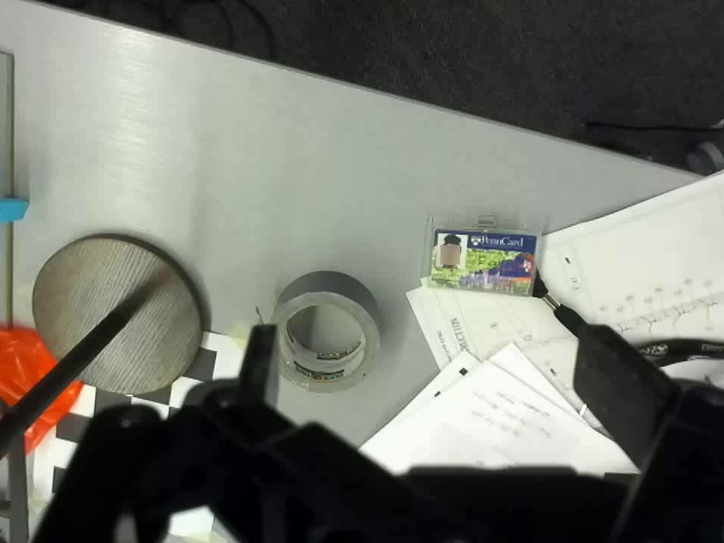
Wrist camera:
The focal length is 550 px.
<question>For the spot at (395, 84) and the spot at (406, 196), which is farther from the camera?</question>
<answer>The spot at (395, 84)</answer>
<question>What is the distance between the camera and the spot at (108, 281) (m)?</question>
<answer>About 0.52 m</answer>
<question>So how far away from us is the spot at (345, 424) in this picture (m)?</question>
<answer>About 0.59 m</answer>
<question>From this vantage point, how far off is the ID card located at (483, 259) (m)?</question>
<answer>About 0.51 m</answer>
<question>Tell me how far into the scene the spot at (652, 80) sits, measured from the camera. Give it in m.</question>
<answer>About 1.26 m</answer>
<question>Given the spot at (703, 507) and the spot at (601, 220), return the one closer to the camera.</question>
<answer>The spot at (703, 507)</answer>
